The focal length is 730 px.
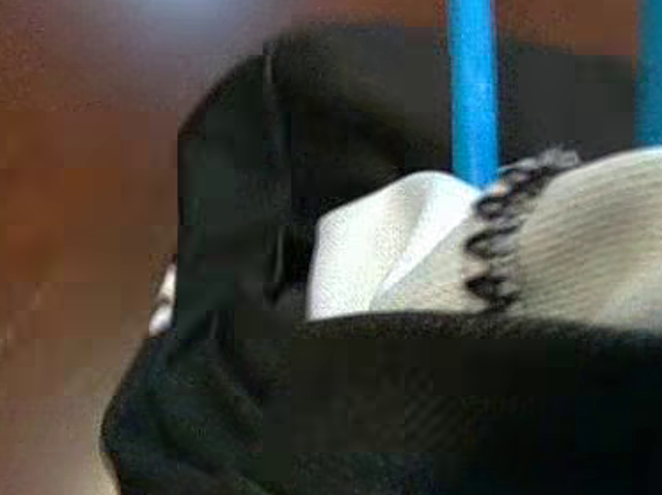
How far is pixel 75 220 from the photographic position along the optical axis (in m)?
0.30

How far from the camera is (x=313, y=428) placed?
0.08 m

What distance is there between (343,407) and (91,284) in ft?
0.77

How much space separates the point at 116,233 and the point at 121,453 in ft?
0.55

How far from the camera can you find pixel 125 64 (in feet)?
1.11

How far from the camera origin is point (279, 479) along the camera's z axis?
0.259ft

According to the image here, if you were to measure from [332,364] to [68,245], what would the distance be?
0.24m

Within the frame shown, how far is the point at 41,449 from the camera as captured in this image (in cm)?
26.7

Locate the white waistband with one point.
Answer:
[618, 240]

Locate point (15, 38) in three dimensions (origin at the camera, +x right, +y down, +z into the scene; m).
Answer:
(-0.145, -0.097, 0.341)

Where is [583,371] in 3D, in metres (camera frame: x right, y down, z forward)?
(0.021, 0.011, 0.060)

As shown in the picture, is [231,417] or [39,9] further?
[39,9]

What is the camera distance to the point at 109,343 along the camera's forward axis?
28.1 centimetres

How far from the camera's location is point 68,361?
27.8 centimetres

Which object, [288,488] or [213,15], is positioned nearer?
[288,488]

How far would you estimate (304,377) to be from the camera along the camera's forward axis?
0.266ft

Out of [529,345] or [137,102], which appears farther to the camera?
[137,102]
